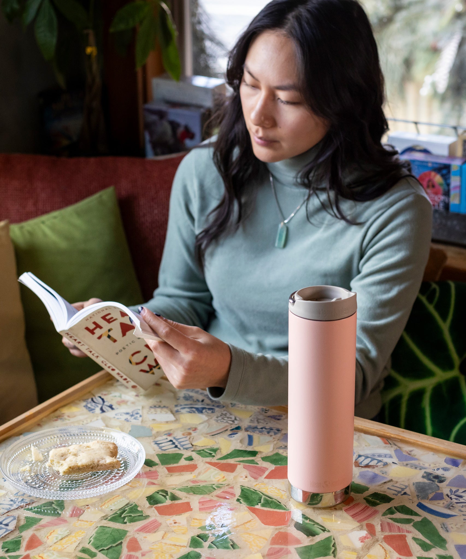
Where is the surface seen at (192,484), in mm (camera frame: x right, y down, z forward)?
(-55, 285, 824)

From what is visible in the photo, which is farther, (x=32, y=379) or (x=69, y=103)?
(x=69, y=103)

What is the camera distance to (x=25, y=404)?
1.36 m

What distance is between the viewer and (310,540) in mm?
720

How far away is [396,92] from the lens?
187 cm

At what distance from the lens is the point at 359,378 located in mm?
1042

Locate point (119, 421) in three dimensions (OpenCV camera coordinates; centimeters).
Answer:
(-19, 23, 98)

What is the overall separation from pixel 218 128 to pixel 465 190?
0.65 metres

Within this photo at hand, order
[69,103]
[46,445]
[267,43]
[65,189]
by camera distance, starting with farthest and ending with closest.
[69,103]
[65,189]
[267,43]
[46,445]

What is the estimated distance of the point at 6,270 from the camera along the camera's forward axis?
1.36 m

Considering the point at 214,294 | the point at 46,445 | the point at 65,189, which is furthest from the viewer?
the point at 65,189

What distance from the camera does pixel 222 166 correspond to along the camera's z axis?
1.30m

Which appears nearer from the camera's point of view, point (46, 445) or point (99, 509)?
point (99, 509)

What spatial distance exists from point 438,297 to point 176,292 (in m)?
0.59

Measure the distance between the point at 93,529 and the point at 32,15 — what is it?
4.69ft

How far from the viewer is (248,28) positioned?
3.69ft

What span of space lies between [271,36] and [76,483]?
821 mm

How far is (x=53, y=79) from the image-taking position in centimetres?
208

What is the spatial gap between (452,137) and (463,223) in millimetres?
258

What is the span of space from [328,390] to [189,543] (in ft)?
0.81

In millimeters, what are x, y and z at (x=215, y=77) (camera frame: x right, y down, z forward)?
(-63, -735, 2168)

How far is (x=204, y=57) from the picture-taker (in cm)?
216

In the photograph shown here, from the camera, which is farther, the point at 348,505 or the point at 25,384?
the point at 25,384
